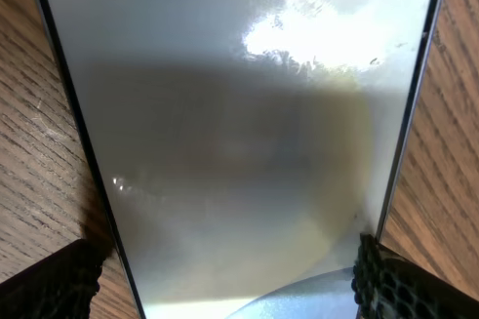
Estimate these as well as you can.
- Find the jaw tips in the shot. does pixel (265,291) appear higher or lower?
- lower
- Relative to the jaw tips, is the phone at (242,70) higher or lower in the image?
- higher
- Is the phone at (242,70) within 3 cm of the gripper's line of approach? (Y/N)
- N
